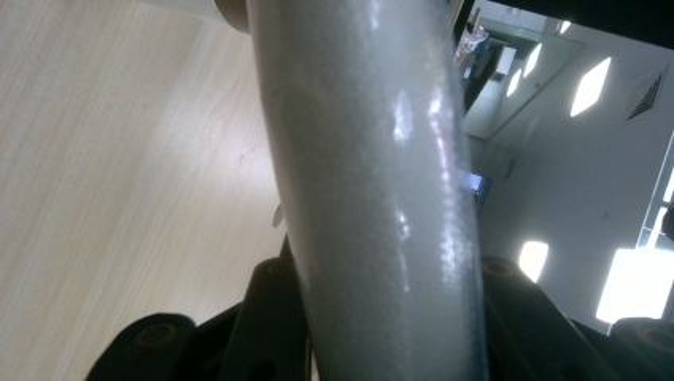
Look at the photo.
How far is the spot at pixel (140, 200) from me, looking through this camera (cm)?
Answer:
It's 25.1 cm away.
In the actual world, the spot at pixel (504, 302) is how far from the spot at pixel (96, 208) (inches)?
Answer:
About 9.3 in.
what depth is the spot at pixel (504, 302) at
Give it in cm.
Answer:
That's 6.7 cm.
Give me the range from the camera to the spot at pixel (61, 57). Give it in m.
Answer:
0.166 m or so.
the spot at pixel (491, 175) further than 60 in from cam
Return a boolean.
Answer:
True
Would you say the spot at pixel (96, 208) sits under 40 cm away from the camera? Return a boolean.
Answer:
True
